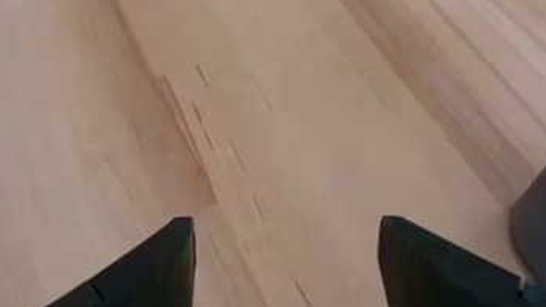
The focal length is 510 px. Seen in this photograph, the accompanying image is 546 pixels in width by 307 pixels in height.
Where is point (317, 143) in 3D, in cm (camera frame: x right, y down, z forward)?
(2.0, -0.5, 23.5)

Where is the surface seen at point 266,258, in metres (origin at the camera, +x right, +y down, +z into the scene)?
(-0.003, 0.041, 0.202)

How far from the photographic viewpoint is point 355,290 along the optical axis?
0.659 feet

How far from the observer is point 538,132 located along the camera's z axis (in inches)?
10.06

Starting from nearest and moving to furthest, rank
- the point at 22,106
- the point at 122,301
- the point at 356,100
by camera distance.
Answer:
the point at 122,301, the point at 22,106, the point at 356,100

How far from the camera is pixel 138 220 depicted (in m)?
0.203

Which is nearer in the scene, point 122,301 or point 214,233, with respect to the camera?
point 122,301

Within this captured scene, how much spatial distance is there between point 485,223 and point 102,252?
159 mm

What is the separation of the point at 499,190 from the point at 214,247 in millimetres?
130

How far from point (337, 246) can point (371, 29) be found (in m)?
0.128

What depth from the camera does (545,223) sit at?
7.80 inches

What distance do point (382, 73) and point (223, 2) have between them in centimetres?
9.3

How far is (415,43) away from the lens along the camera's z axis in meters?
0.278

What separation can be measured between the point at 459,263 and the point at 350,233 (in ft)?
0.427

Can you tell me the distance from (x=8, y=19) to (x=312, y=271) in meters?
0.193

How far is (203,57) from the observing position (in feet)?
0.831

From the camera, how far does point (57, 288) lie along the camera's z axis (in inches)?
7.26

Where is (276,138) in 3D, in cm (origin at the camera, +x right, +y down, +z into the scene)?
(0.1, -0.7, 23.3)

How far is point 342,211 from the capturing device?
8.58 inches

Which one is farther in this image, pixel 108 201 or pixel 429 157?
pixel 429 157

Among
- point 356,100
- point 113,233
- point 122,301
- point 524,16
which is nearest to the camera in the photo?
point 122,301

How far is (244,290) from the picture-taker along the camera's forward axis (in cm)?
19.5

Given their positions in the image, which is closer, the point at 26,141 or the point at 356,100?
the point at 26,141
